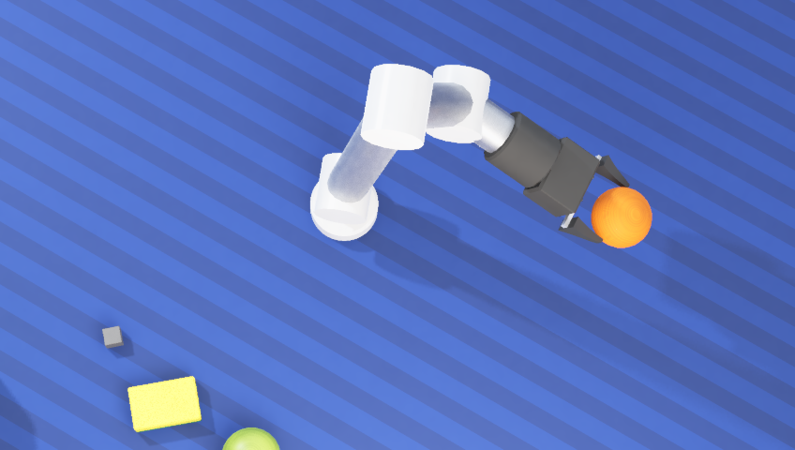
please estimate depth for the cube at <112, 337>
Roughly 8.0 feet
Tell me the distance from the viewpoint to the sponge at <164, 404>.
Roughly 7.9 feet
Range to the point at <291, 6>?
Roughly 8.5 feet
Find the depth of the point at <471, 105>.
Roughly 7.2 feet
